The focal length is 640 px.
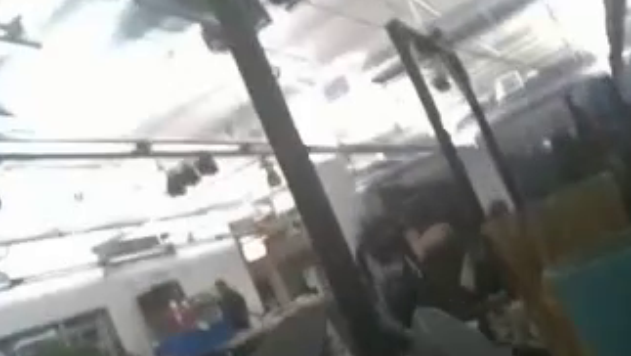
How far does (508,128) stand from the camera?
13.713 ft

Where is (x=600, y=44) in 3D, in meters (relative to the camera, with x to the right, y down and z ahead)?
(1.894, -0.883, 4.174)

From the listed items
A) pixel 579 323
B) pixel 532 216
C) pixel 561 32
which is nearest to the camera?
pixel 579 323

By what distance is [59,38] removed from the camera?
2.695m

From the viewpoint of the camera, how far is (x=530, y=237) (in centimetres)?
42.1

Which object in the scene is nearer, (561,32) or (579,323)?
(579,323)

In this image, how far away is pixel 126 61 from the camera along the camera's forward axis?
3.057 m

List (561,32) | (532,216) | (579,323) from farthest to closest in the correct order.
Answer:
(561,32), (532,216), (579,323)

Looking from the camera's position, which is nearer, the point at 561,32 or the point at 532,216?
the point at 532,216

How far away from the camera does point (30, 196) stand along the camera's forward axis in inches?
157.09

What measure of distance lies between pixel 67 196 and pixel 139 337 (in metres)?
1.031

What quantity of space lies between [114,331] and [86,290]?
1.062 ft

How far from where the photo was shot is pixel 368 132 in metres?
4.290

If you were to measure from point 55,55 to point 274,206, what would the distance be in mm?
1984

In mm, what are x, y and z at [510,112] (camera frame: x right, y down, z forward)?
(1302, -430, 4180)

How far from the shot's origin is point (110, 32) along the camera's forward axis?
9.125 ft

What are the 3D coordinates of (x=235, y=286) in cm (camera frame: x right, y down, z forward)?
(-56.1, 76.7, 437.5)

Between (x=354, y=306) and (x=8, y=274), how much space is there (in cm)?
383.7

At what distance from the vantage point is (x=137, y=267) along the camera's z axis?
13.824 feet

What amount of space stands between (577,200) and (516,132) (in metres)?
3.937

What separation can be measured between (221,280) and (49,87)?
6.198 ft

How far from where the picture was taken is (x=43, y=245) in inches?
159.93
